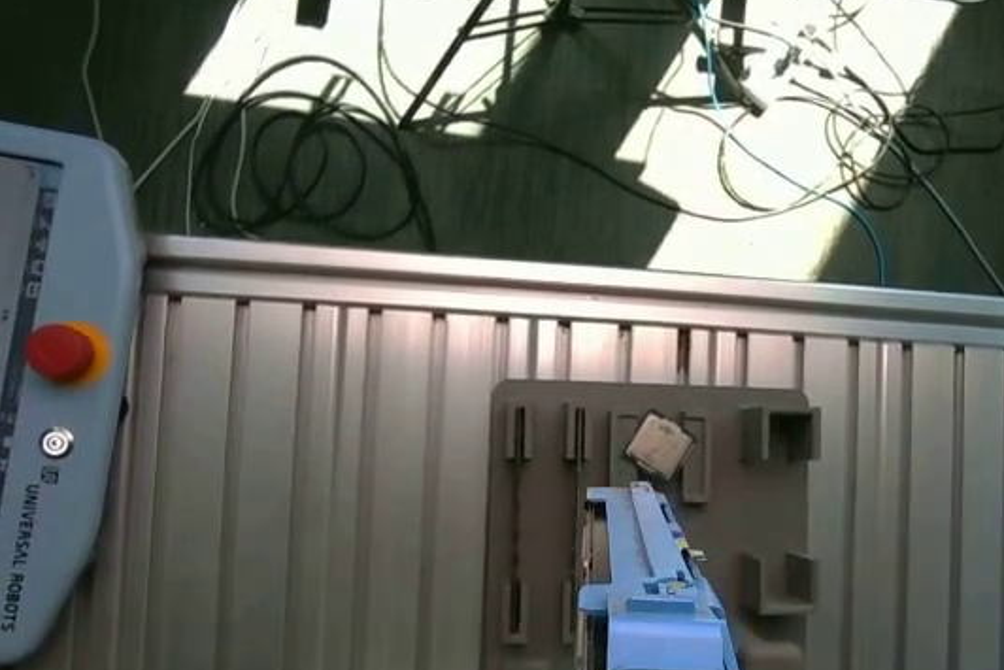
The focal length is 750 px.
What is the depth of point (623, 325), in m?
0.491
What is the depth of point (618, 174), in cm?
133.9
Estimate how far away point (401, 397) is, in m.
0.466
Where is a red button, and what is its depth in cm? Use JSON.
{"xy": [61, 353], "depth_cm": 38.9}
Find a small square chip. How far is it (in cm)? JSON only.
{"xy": [657, 442], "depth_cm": 46.8}
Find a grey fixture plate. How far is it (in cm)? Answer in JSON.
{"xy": [769, 506], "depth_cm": 48.8}
